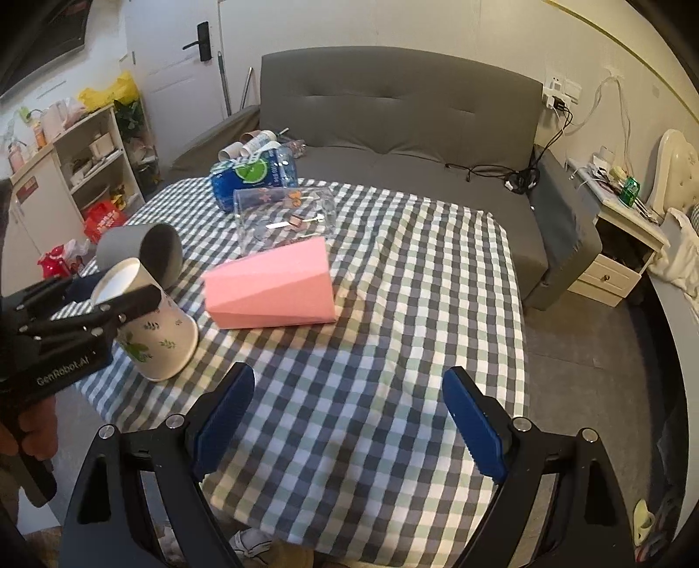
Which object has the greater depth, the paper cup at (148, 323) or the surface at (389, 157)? the surface at (389, 157)
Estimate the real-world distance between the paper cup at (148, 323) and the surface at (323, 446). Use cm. about 14.4 cm
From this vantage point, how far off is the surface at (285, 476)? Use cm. about 13.9 cm
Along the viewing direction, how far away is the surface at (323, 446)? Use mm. about 152 mm
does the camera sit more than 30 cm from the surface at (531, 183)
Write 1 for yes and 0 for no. 1
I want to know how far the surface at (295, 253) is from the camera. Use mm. about 182 mm
